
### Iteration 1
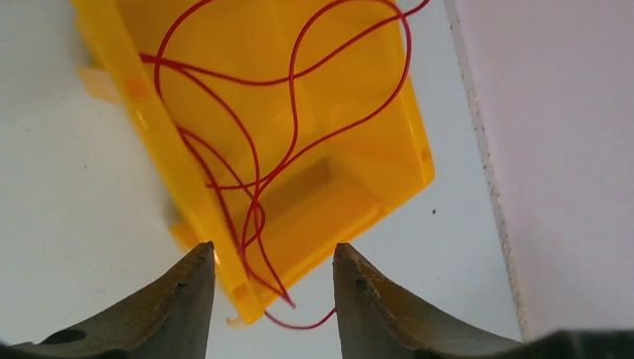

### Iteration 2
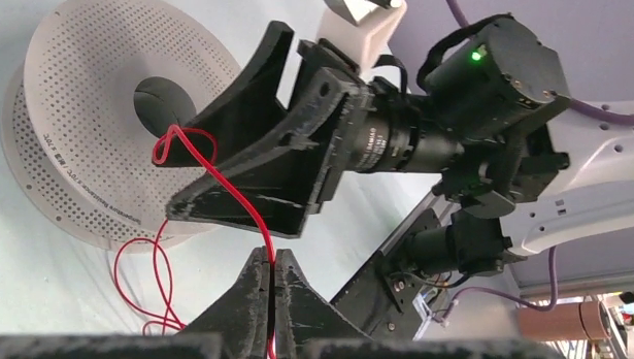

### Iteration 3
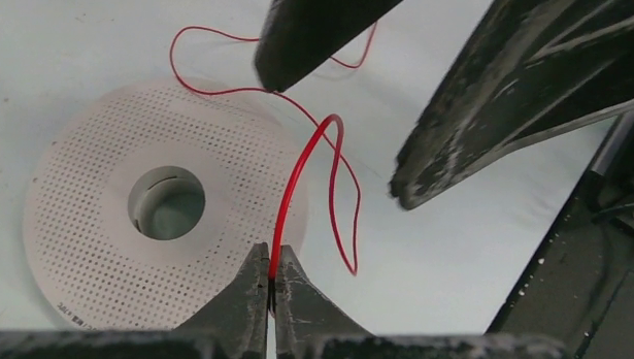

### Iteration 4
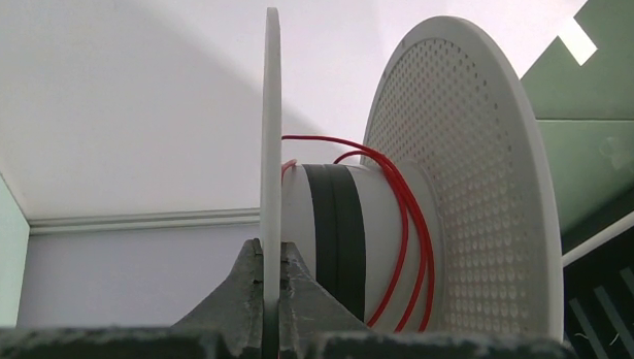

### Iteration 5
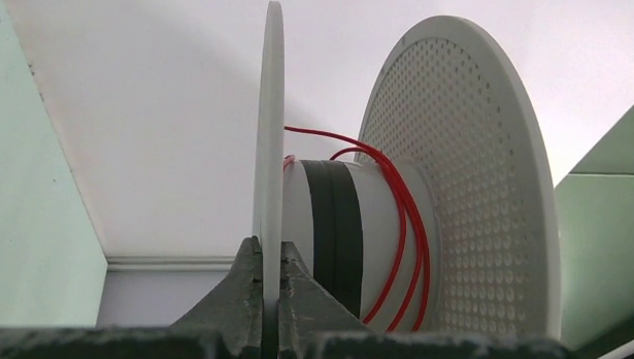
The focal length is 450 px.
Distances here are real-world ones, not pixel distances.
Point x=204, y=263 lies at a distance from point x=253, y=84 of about 0.508 m.
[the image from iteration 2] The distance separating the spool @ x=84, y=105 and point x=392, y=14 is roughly 0.201 m.
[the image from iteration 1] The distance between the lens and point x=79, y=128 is 0.194 m.
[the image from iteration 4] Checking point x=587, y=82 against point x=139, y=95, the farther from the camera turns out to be point x=587, y=82.
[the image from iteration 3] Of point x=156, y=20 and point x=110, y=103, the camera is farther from point x=156, y=20.
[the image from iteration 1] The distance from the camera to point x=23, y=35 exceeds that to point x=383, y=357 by 0.094 m.
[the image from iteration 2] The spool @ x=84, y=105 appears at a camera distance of 0.283 m.
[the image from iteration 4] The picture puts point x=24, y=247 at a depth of 0.831 m.
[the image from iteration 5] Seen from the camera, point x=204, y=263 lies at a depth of 1.005 m.
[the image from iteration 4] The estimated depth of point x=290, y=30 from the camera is 0.654 m.
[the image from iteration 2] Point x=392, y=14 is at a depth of 0.244 m.
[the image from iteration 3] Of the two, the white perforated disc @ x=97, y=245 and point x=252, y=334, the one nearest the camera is point x=252, y=334.
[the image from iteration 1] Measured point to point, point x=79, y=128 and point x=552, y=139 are 0.333 m apart.
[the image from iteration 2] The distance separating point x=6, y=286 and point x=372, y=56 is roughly 0.273 m.
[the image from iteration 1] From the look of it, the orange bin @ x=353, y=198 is 0.264 m from the camera.
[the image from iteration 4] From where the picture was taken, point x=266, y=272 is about 0.100 m away.
